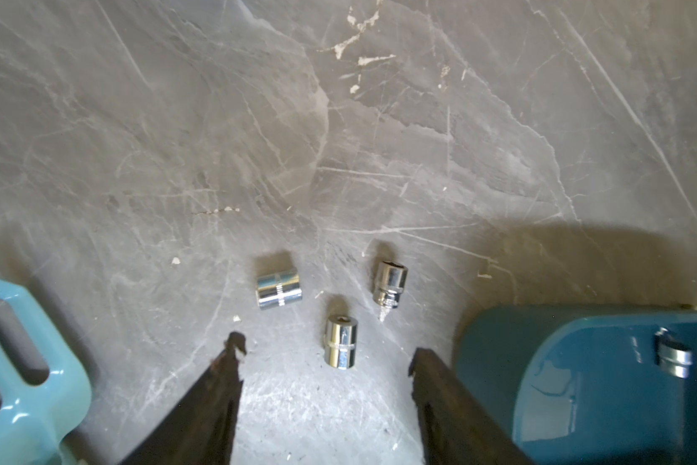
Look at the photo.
Projected onto the approach axis, the distance from the fingertips to the light-blue hand fork comes to 2 cm.
Centering the claw on the light-blue hand fork means moving it 15 cm to the left and 7 cm down.
